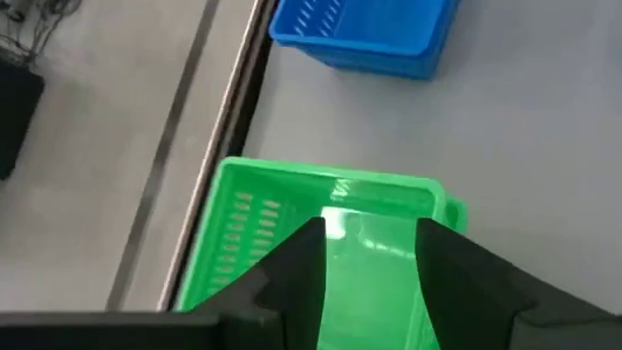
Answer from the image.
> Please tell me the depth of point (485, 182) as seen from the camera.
23.3 centimeters
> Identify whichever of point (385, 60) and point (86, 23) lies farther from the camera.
point (86, 23)
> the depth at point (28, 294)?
168.3 centimeters
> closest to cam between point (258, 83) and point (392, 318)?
point (392, 318)
